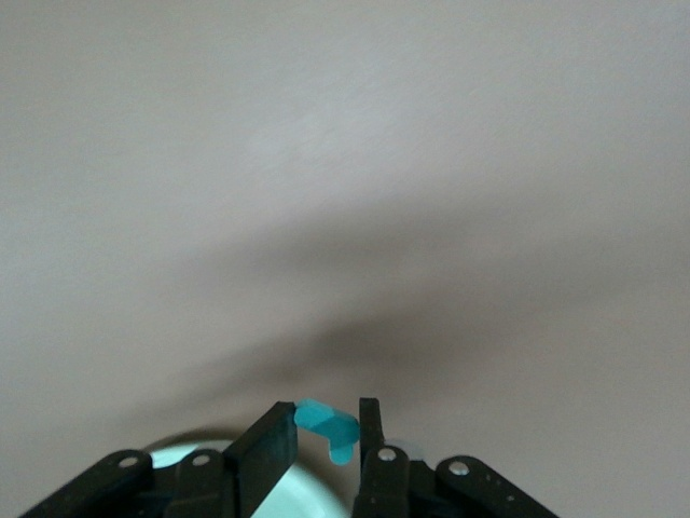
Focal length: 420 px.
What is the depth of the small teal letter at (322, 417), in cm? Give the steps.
True size ≈ 2.5 cm
Edges: (304, 399), (352, 449)
Apparent size = sqrt((352 - 304)^2 + (449 - 399)^2) = 69 px
Distance = focal length * true size / apparent size = 420 * 2.5 / 69 = 15.2 cm
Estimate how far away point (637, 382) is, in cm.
27.6
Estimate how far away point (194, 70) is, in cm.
23.1
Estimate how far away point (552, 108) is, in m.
0.24
